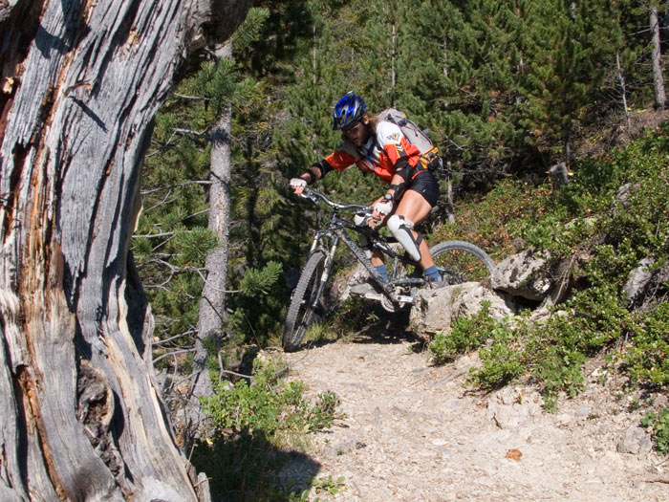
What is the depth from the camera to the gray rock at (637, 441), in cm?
358.4
